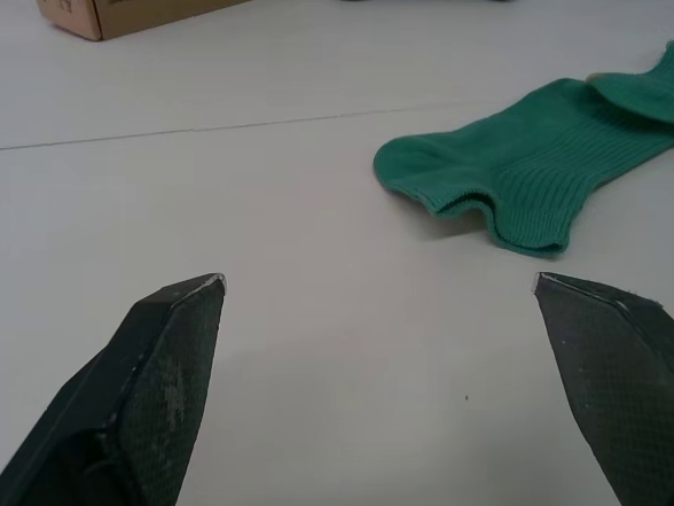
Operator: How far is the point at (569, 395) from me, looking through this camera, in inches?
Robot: Roughly 3.5 in.
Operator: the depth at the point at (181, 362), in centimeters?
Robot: It's 7.4 cm away.
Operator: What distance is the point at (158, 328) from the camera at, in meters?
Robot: The camera is 0.068 m from the point at (158, 328).
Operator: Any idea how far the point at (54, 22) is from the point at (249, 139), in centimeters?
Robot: approx 27.2 cm
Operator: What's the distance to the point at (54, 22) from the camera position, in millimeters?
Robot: The depth is 376 mm.
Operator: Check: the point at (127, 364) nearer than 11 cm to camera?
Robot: yes
